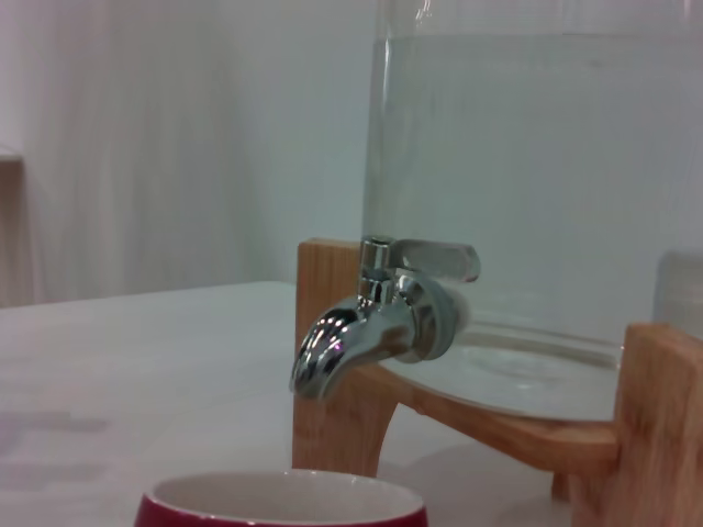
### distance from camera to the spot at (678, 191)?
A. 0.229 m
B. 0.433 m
A. 0.229 m

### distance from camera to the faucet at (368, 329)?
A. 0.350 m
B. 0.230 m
B. 0.230 m

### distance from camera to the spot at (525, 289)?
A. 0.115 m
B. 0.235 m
B. 0.235 m

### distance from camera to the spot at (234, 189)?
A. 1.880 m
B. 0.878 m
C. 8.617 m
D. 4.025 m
B. 0.878 m

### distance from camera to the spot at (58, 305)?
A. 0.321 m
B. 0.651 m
B. 0.651 m

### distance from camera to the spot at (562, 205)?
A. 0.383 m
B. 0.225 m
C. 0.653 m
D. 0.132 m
B. 0.225 m

